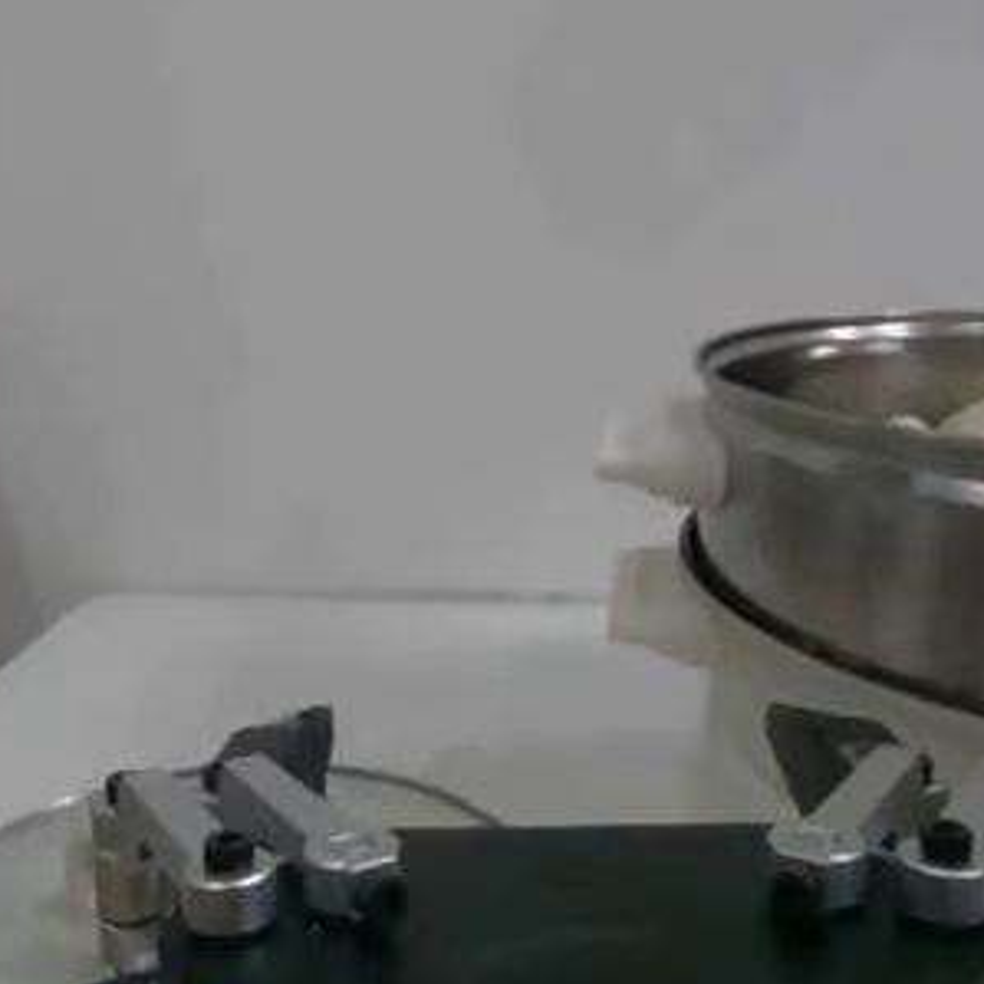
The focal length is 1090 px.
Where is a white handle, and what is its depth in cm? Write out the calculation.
Location: (659, 455)
Endpoints: (600, 452), (722, 452)
Size in pixels = 722 - 600 = 122 px
True size ≈ 4.1 cm
Depth = focal length · true size / size in pixels = 1090 · 4.1 / 122 = 36.6 cm
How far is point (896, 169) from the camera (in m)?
0.649
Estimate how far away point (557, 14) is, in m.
0.644
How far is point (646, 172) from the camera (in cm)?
66.5
